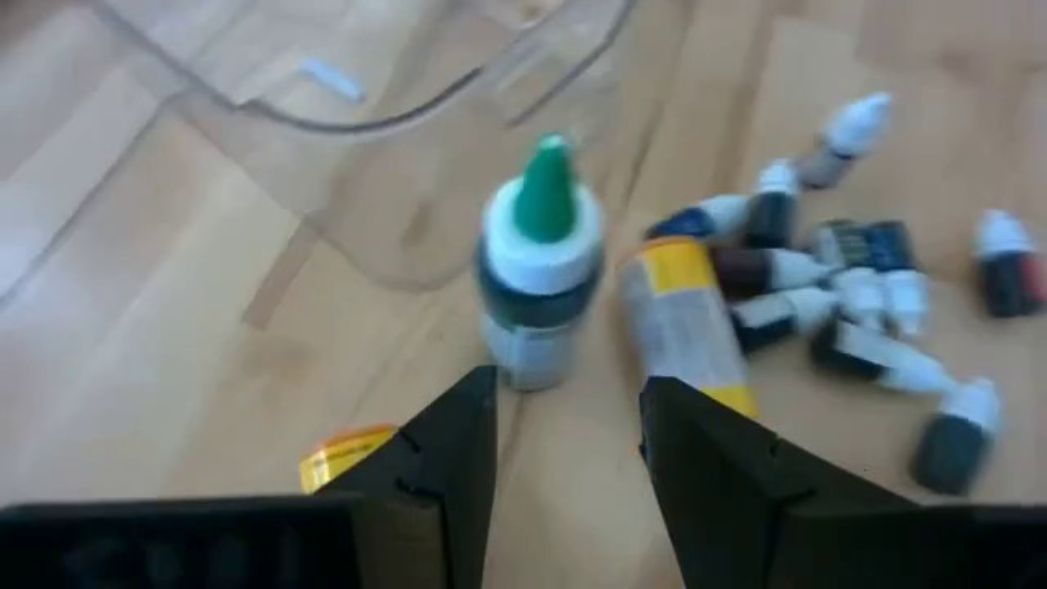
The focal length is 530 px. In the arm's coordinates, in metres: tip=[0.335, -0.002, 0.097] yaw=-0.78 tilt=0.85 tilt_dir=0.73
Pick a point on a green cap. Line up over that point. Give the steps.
Green cap: at (543, 210)
Going straight down, the gripper lands at: (538, 476)
Offset right in the picture ≈ -0.006 m
Offset up in the picture ≈ 0.040 m
Picture right, in the arm's axes = (cos(yaw), sin(yaw)) = (cos(-0.78), sin(-0.78)) = (0.711, -0.703)
Picture up, in the arm's axes = (-sin(yaw), cos(yaw)) = (0.703, 0.711)
Move = offset right · picture right + offset up · picture up = -0.006 · (0.711, -0.703) + 0.040 · (0.703, 0.711) = (0.024, 0.033) m
New position = tip + move = (0.335, -0.002) + (0.024, 0.033) = (0.359, 0.031) m
Length of the move = √(0.024² + 0.033²) = 0.041 m
Lined up before moving (within 0.02 m)? 0.041 ≥ 0.02, so no
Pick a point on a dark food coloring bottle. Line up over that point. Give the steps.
Dark food coloring bottle: at (540, 252)
Going straight down, the gripper lands at: (538, 476)
Offset right in the picture ≈ -0.006 m
Offset up in the picture ≈ 0.036 m
Picture right, in the arm's axes = (cos(yaw), sin(yaw)) = (cos(-0.78), sin(-0.78)) = (0.711, -0.703)
Picture up, in the arm's axes = (-sin(yaw), cos(yaw)) = (0.703, 0.711)
Move = offset right · picture right + offset up · picture up = -0.006 · (0.711, -0.703) + 0.036 · (0.703, 0.711) = (0.021, 0.030) m
New position = tip + move = (0.335, -0.002) + (0.021, 0.030) = (0.356, 0.028) m
Length of the move = √(0.021² + 0.030²) = 0.037 m
Lined up before moving (within 0.02 m)? 0.037 ≥ 0.02, so no
